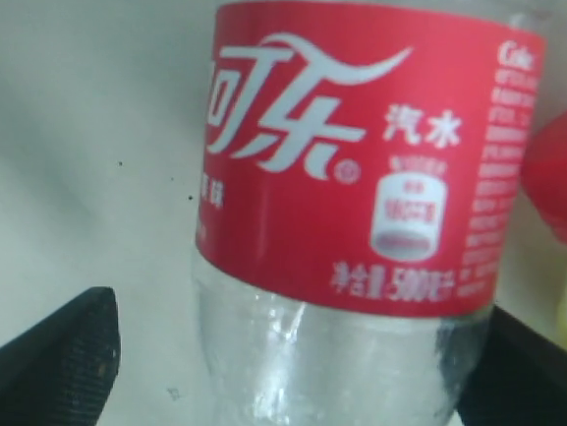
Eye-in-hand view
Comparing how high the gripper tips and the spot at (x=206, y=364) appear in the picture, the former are higher.
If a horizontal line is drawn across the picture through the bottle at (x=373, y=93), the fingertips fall below it.
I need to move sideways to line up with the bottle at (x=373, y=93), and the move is 1.4 centimeters to the right.
